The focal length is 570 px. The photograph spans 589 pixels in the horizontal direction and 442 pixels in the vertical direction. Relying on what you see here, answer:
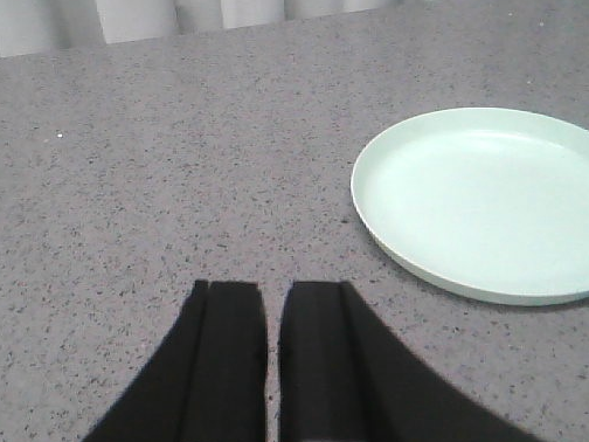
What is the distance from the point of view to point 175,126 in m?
0.480

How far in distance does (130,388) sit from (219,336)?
0.019 m

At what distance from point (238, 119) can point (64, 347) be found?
240 millimetres

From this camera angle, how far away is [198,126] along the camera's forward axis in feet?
1.569

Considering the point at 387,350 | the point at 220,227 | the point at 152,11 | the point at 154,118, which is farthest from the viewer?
the point at 152,11

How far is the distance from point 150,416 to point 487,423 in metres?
0.042

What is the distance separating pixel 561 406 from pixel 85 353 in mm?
240

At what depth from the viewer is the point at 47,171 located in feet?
1.452

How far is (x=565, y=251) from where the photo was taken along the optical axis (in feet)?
1.133

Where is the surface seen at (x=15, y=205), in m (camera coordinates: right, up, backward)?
(-0.203, 0.012, -0.414)

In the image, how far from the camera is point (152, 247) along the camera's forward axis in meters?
0.373

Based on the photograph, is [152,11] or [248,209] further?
[152,11]

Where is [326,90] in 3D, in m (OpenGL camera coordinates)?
(0.029, 0.117, -0.509)

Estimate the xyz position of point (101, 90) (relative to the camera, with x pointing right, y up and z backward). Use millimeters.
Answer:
(-184, 124, -536)

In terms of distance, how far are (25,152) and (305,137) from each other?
231 millimetres

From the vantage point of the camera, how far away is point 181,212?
39.7cm

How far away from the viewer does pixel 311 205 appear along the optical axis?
39.5 cm

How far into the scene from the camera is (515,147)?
0.421 m

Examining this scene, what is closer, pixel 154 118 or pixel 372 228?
pixel 372 228

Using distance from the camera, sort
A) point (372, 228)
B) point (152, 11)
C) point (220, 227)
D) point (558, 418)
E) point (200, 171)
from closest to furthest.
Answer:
point (558, 418) → point (372, 228) → point (220, 227) → point (200, 171) → point (152, 11)

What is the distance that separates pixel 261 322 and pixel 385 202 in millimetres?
292

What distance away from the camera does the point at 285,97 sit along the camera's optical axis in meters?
0.505

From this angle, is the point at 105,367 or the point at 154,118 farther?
the point at 154,118
